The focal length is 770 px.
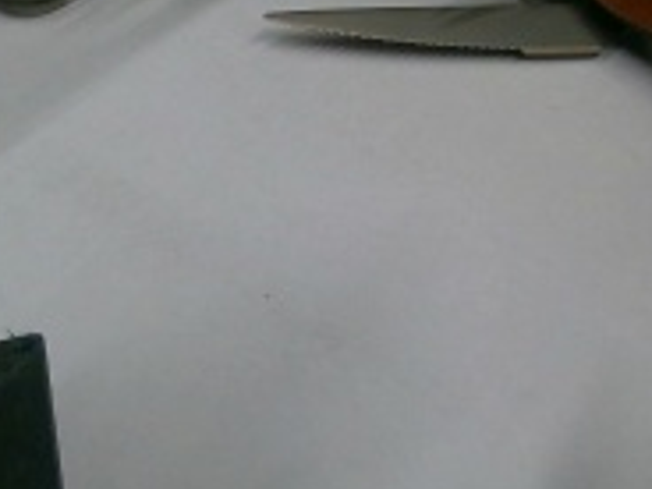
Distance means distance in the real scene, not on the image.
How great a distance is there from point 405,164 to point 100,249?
0.074 m

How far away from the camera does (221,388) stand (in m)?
0.142

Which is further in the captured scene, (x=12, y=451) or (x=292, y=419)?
(x=292, y=419)

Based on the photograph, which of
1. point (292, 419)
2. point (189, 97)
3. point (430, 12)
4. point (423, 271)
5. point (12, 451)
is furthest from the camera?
point (430, 12)

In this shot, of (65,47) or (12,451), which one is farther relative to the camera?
(65,47)

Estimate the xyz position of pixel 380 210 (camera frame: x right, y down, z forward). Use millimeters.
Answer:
(13, -7, 177)

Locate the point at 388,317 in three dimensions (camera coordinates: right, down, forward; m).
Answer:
(0.013, 0.015, 0.156)

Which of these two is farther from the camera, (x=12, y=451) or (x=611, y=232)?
(x=611, y=232)

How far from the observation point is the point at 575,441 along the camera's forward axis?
0.459 ft

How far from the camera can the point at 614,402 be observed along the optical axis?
0.146 m

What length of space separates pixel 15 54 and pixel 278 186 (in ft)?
0.260

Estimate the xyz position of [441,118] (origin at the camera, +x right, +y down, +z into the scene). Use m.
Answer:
(0.030, -0.032, 0.201)

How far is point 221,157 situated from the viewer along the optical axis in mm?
184

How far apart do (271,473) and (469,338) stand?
4.9 centimetres

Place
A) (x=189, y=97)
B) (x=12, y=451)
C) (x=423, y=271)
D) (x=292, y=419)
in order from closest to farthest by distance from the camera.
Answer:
(x=12, y=451), (x=292, y=419), (x=423, y=271), (x=189, y=97)

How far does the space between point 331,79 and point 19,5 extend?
0.276 ft

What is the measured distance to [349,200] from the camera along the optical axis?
0.178 metres

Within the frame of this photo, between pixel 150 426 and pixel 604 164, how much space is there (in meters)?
0.128

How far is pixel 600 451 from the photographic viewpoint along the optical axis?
0.139 meters

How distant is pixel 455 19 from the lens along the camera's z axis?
22.2 centimetres

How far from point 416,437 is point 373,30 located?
4.73 inches

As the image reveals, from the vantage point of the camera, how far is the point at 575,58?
22.5cm

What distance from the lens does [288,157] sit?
186 millimetres
